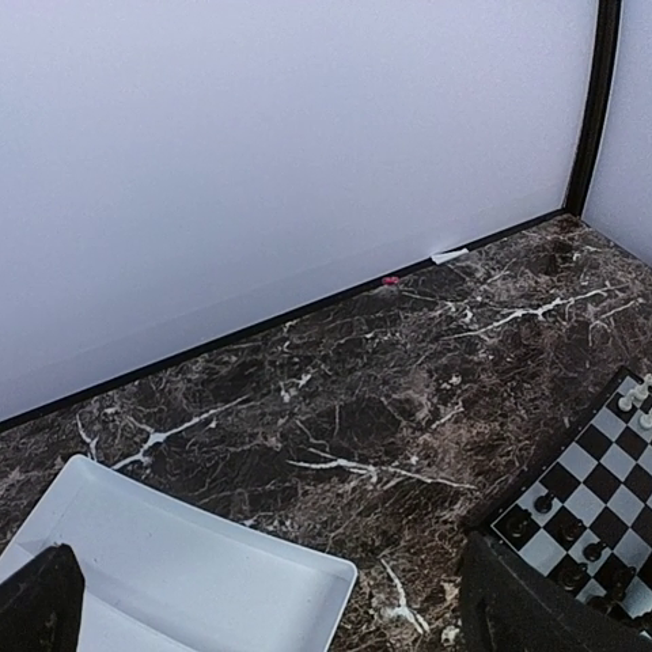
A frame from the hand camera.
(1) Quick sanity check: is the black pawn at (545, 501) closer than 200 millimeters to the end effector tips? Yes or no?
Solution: No
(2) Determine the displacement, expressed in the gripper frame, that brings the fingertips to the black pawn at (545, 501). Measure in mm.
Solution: Right: 233 millimeters; down: 174 millimeters; forward: 171 millimeters
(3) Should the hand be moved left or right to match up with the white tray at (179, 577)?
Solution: Left
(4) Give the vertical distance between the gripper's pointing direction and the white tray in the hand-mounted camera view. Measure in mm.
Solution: Down: 230 millimeters
